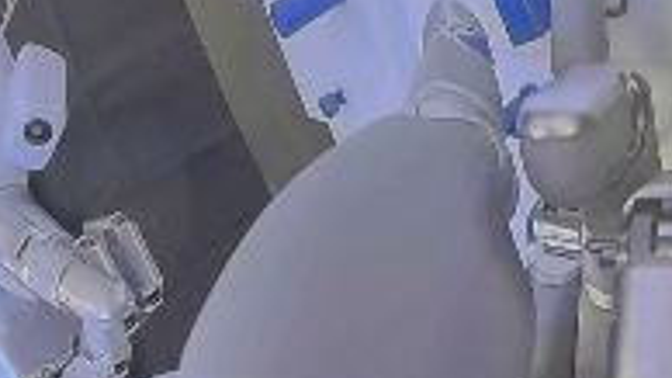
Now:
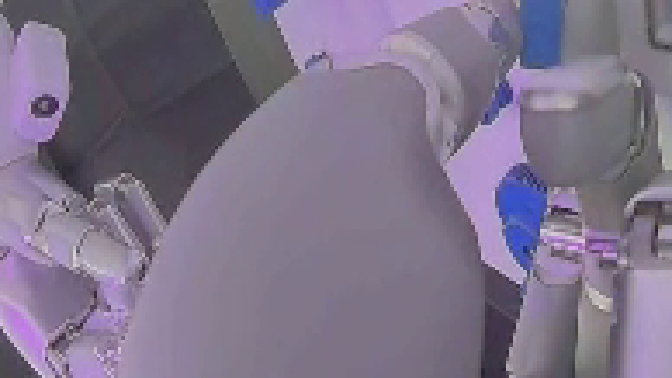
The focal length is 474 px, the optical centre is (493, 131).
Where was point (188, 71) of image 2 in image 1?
[188, 141]
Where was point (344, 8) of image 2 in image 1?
[365, 35]
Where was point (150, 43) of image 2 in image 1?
[151, 110]
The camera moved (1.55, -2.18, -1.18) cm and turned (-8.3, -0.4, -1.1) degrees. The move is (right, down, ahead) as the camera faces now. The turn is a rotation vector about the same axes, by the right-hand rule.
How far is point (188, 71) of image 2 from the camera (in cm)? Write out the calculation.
In image 1: (188, 141)
Lens distortion: too large to triangulate
Depth by eye ≈ 101.5 cm
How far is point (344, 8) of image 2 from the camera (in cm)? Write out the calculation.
In image 1: (365, 35)
Lens distortion: too large to triangulate
Depth by eye ≈ 24.1 cm
